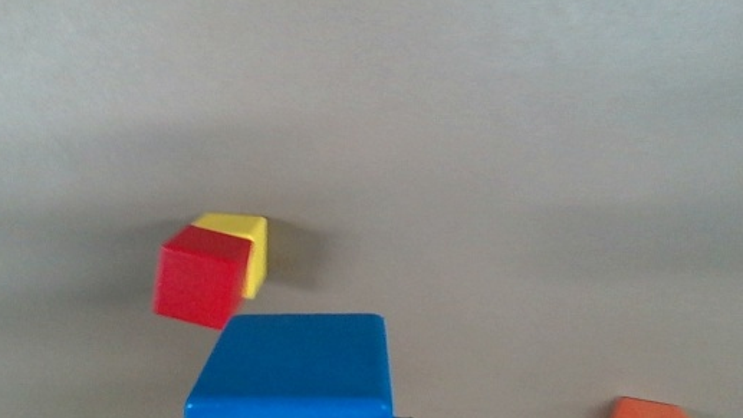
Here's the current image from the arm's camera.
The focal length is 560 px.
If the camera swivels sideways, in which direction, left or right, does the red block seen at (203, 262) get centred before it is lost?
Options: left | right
left
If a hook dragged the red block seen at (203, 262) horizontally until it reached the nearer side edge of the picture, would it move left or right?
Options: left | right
left
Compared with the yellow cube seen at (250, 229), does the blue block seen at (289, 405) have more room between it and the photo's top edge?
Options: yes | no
yes
